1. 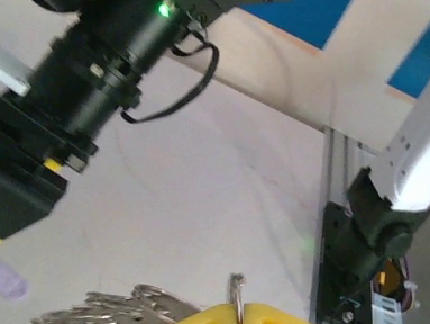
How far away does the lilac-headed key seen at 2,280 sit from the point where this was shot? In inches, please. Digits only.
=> 16.0
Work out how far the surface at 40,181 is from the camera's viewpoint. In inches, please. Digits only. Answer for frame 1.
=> 10.4
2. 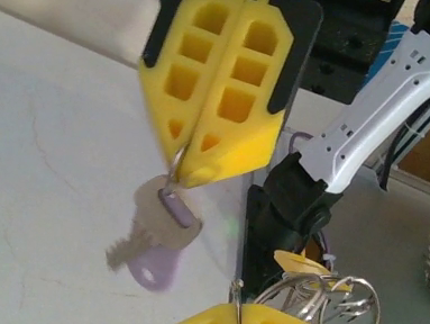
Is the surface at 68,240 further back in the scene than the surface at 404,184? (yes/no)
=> No
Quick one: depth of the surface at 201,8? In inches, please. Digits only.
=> 5.7
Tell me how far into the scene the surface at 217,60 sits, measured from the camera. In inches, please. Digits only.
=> 5.6
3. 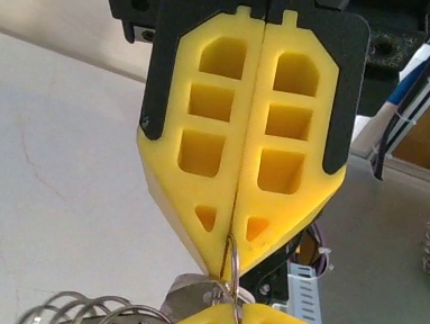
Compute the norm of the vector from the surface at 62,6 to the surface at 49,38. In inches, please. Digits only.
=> 2.6
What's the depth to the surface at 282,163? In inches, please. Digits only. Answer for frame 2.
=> 21.3
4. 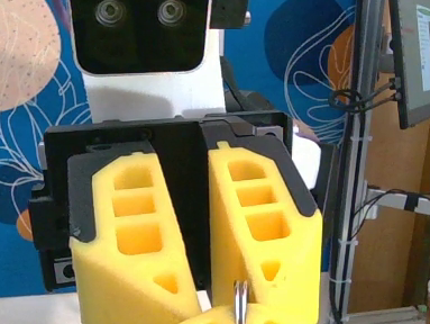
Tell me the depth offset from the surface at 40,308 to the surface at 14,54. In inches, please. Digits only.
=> -4.5
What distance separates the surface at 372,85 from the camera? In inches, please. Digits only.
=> 30.3
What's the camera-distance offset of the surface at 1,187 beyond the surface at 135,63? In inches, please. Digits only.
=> 22.8
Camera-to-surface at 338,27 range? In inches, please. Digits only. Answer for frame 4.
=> 30.0
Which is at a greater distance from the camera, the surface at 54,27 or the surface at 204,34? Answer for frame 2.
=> surface at 54,27
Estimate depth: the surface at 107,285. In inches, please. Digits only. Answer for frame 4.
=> 3.9
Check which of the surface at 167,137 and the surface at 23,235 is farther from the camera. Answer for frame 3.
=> surface at 23,235
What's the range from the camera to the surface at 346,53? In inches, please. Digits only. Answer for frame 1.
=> 28.8
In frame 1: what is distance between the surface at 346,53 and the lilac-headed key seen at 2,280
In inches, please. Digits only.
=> 23.7
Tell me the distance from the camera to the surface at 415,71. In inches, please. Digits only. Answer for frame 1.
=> 28.3
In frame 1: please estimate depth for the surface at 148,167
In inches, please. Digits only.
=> 22.7
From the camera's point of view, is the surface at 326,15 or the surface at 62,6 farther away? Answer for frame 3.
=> surface at 62,6
